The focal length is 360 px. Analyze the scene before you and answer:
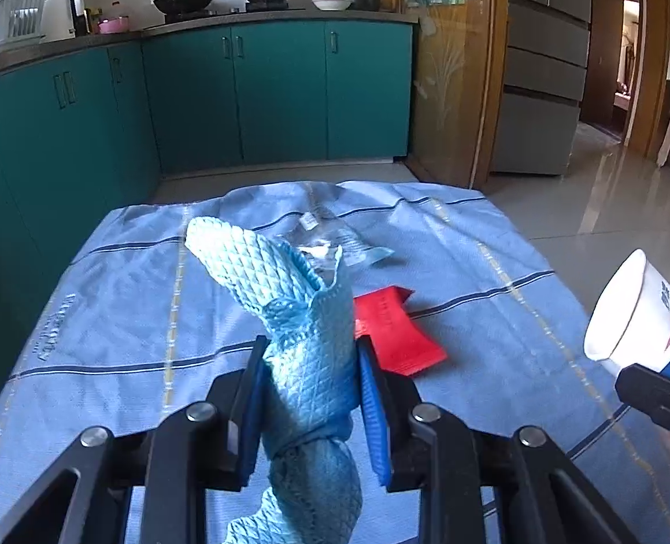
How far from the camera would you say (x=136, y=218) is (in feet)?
1.287

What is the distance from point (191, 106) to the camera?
4.742 feet

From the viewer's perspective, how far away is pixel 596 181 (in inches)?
76.33

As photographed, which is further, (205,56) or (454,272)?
(205,56)

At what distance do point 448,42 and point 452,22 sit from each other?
0.299 feet

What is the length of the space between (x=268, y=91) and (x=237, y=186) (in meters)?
0.480

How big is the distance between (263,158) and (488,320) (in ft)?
5.283

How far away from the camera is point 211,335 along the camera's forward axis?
27.2 cm

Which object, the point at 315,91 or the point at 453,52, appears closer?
the point at 453,52

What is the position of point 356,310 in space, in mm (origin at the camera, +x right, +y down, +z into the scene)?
(16, 29, 263)

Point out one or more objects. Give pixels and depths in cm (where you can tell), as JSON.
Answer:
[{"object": "cup", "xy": [655, 320]}, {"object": "crushed clear plastic bottle", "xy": [346, 242]}, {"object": "fridge", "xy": [546, 31], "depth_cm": 127.5}, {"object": "blue striped tablecloth", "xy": [123, 303], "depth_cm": 29.2}, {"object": "glass door", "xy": [447, 31]}, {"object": "light blue mesh cloth", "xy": [308, 395]}]

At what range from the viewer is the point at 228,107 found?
149.3 cm

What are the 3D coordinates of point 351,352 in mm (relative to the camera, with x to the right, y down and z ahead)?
(5, 26, 111)

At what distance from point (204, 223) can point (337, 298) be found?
57 millimetres

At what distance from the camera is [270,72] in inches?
56.25

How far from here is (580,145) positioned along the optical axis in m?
2.627

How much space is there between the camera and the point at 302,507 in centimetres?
8.8

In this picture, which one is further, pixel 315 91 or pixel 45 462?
pixel 315 91
